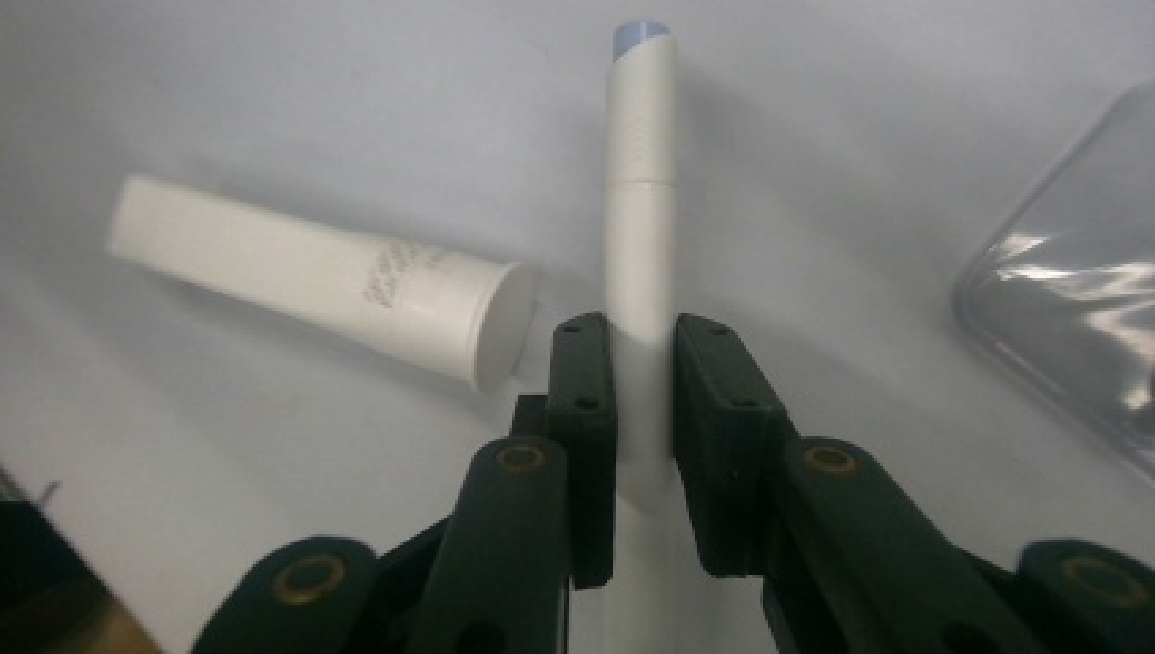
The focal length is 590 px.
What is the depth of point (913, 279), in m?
0.12
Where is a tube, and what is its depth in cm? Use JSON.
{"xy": [426, 303], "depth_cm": 10.9}
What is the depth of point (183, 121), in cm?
14.7
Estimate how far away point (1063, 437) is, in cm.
11.2
